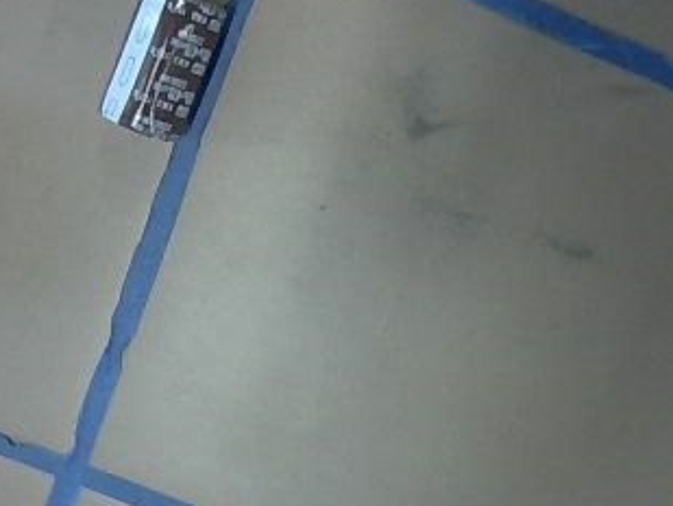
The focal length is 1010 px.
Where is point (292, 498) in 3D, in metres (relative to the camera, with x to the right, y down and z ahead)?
(-0.018, 0.101, 0.412)

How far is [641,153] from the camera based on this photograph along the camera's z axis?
1.247 ft

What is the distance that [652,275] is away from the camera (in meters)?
0.388

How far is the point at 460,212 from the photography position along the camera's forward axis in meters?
0.388

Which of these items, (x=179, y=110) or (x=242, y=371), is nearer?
(x=179, y=110)

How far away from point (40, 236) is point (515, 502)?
8.57 inches

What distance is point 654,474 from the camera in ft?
1.321

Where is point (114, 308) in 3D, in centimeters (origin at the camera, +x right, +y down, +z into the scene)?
(-8.7, 2.2, 40.2)

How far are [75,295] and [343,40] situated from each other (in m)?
0.144

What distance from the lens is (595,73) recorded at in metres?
0.376

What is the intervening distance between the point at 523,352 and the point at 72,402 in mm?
182

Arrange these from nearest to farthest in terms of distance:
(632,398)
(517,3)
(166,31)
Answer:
(166,31) → (517,3) → (632,398)

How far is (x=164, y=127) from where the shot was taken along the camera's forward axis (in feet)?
1.181

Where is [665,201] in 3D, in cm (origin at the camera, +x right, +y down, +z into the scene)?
(12.6, -2.0, 38.3)

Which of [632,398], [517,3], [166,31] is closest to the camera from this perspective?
[166,31]

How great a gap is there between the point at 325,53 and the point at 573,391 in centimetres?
16.4

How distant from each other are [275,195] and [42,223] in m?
0.091

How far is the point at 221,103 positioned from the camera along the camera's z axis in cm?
38.5

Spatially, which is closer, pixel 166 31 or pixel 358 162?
pixel 166 31

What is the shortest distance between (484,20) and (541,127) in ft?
0.148

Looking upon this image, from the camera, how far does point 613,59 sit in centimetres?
37.5

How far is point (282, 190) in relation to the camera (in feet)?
1.278

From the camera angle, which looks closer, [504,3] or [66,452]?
[504,3]
